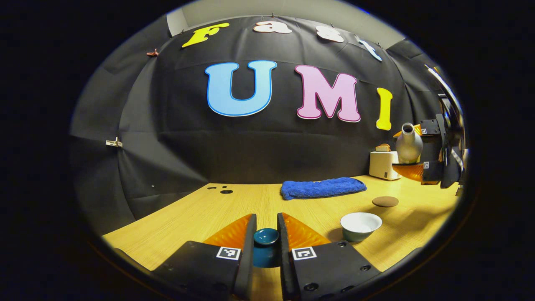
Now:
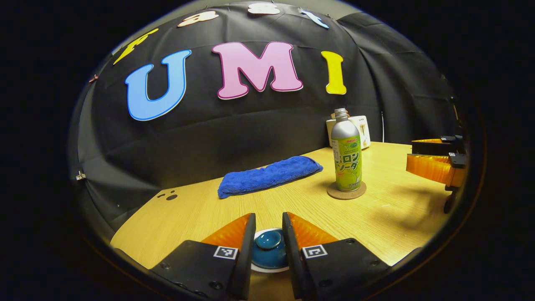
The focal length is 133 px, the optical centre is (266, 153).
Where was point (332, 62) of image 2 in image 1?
[384, 99]
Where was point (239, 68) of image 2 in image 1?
[316, 93]
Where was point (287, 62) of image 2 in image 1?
[351, 95]
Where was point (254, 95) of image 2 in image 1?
[324, 119]
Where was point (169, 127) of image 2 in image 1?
[246, 128]
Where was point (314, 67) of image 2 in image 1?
[370, 104]
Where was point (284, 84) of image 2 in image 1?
[347, 115]
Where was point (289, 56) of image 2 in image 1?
[353, 89]
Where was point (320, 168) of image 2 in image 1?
[365, 188]
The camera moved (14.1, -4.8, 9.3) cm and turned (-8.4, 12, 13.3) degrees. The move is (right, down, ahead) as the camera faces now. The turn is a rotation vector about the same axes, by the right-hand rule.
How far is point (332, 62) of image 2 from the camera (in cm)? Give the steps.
In image 1: (384, 99)
Lens distortion: too large to triangulate
Depth ≈ 48.5 cm
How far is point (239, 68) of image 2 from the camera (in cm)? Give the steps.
In image 1: (316, 93)
Lens distortion: too large to triangulate
Depth ≈ 41.2 cm
